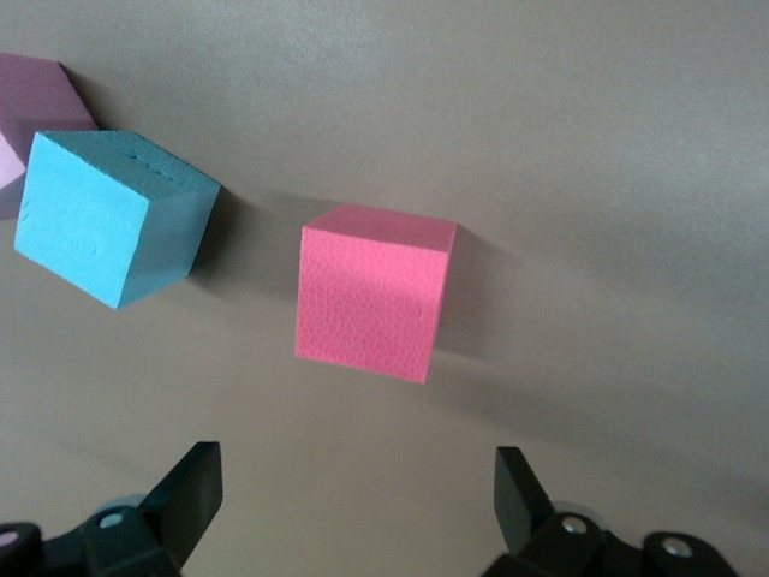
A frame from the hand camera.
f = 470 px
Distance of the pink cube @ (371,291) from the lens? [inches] 7.7
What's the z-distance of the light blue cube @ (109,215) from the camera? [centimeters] 20.5
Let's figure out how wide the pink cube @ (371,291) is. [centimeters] 6.1
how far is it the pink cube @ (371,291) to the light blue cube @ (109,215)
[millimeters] 122
